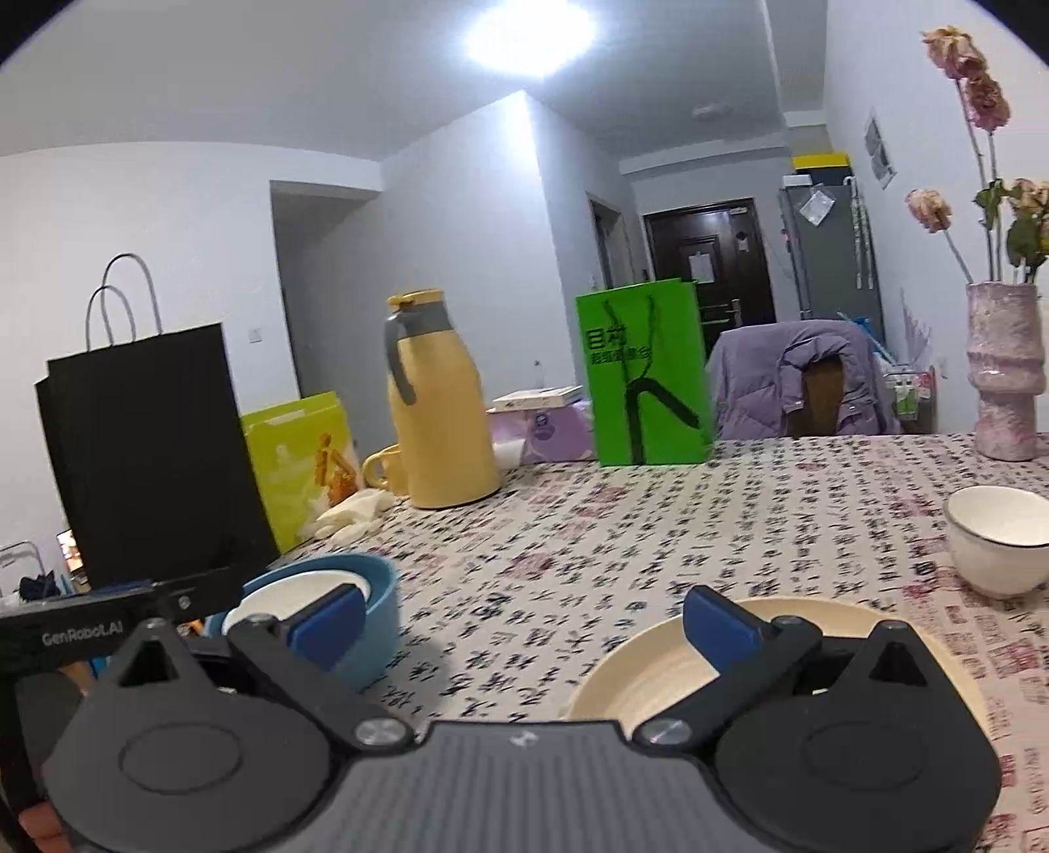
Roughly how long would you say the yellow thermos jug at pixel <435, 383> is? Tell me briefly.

It comes to about 32.0 centimeters.

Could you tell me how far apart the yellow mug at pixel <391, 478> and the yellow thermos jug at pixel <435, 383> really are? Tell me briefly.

My estimate is 24.5 centimeters.

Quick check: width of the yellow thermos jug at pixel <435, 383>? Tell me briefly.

Around 13.7 centimeters, I'd say.

